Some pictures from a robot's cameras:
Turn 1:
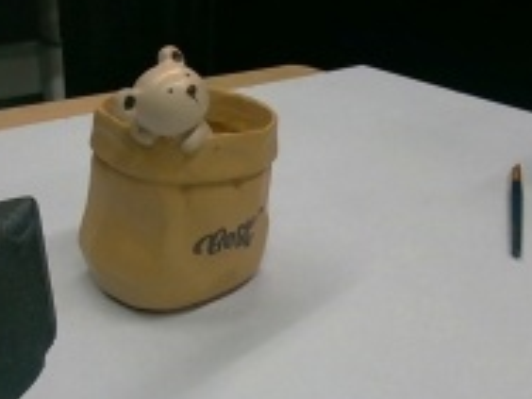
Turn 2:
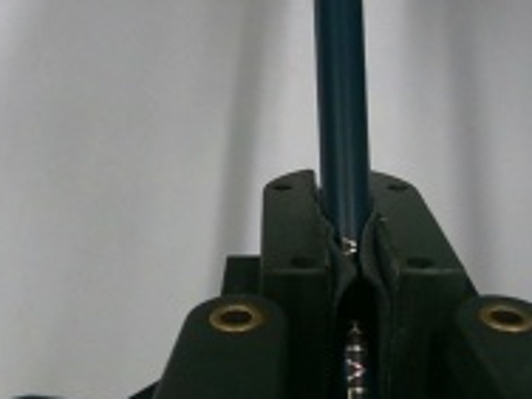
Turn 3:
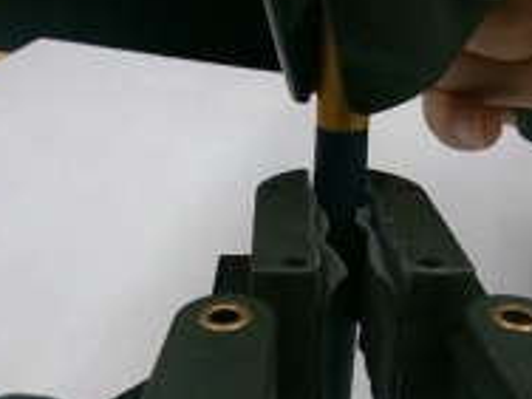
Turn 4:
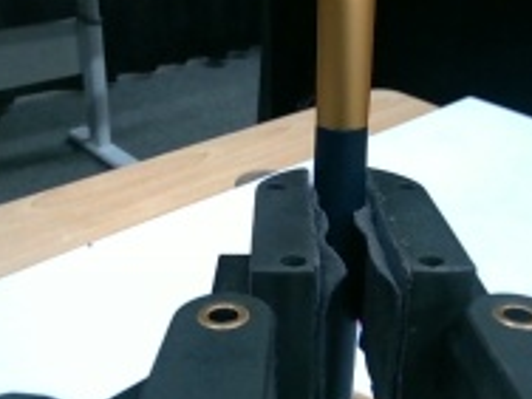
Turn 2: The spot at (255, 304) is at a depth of 8 cm.
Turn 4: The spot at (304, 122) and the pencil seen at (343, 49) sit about 46 cm from each other.
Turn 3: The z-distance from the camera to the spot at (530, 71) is 17 cm.
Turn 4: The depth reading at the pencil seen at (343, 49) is 10 cm.
